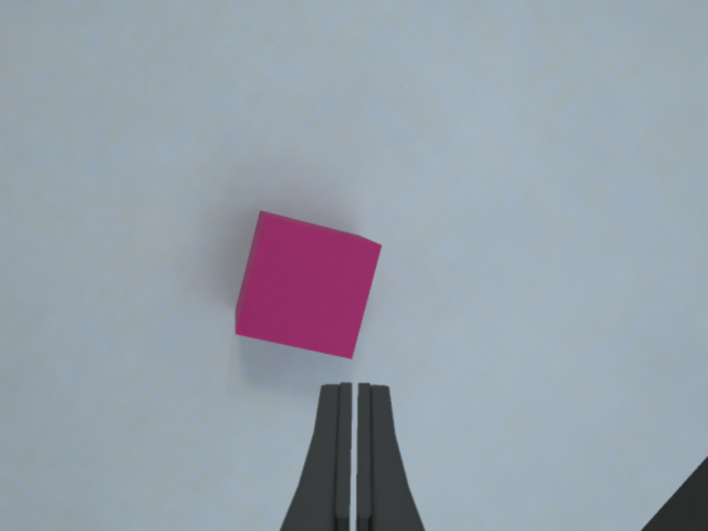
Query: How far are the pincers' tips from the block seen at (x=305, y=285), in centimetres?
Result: Roughly 11.0cm.
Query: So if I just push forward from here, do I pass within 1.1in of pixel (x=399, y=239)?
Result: no
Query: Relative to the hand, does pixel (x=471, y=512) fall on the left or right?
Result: The answer is right.
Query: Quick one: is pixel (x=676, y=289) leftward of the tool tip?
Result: no
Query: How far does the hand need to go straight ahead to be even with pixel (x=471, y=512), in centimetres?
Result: That'd be 9.0cm.
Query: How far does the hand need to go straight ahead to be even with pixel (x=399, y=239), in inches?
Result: 5.7in from the fingertips.
